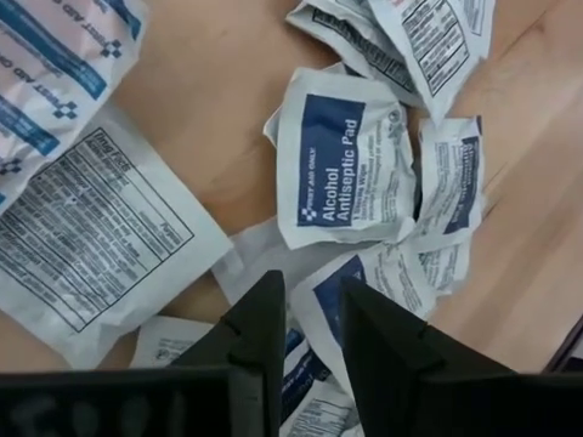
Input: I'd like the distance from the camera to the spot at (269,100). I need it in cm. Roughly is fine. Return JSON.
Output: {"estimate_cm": 11}
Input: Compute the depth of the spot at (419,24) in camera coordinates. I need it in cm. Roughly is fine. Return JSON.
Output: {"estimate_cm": 11}
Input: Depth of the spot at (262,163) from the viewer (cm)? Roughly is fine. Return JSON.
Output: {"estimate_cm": 11}
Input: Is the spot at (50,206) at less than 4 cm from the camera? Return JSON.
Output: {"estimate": false}
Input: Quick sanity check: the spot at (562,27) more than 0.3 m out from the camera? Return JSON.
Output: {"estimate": false}
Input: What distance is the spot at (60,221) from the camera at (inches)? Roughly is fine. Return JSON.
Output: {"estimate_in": 3}
